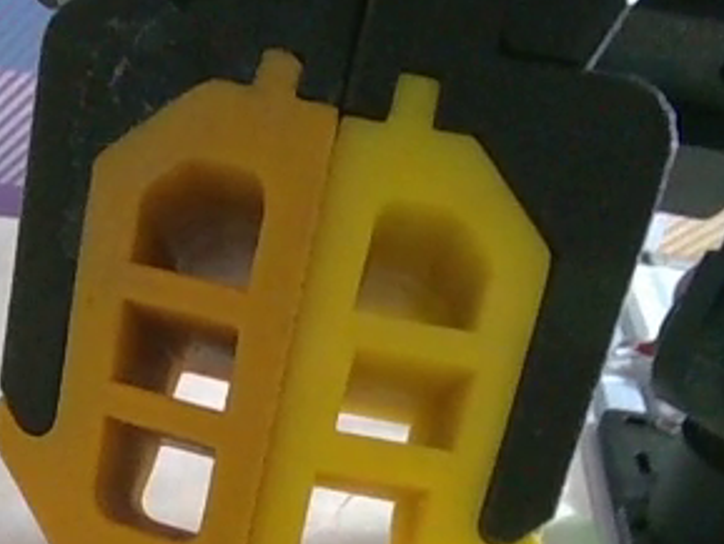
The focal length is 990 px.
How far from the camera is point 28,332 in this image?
8.3cm

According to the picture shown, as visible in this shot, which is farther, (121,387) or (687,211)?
(687,211)

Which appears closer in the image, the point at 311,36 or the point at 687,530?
the point at 311,36

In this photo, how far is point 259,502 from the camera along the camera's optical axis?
0.085 metres

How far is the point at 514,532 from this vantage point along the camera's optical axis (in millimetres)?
84

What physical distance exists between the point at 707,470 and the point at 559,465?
14.18 inches

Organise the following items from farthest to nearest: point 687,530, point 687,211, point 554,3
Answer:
point 687,530
point 687,211
point 554,3

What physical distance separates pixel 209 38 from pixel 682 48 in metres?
0.054

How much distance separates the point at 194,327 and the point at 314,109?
2.1cm

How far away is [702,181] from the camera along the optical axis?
0.434 ft

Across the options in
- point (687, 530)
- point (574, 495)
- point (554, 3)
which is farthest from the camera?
point (574, 495)

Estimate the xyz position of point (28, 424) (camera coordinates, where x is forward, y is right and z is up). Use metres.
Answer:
(0.083, -0.029, -0.013)

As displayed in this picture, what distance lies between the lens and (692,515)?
16.76 inches

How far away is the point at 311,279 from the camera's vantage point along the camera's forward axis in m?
0.083

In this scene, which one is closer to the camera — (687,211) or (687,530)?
(687,211)

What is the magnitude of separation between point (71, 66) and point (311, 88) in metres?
0.020

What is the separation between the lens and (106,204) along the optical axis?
3.21 inches

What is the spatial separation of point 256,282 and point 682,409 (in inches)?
13.98

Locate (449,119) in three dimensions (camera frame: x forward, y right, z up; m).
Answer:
(0.082, 0.007, 0.012)

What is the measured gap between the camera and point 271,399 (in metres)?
0.083

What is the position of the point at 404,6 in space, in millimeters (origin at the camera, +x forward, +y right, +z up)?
(81, 3, 20)

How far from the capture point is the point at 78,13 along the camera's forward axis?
0.264 feet
